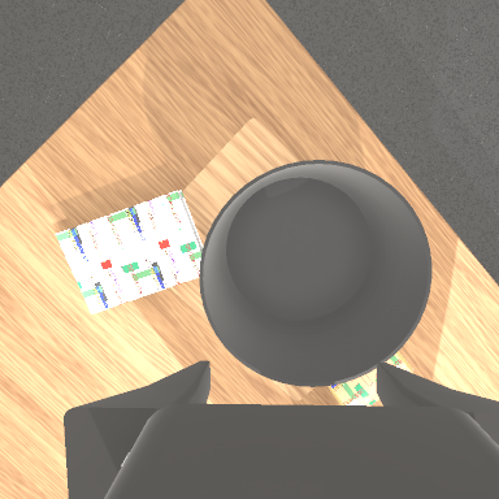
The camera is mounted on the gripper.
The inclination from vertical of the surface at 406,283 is 1°.
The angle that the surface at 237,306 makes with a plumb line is 7°.
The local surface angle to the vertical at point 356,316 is 6°.
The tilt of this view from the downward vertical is 10°.
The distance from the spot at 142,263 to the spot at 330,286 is 28 centimetres.
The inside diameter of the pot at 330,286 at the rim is 24 centimetres.
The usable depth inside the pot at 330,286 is 17 centimetres.
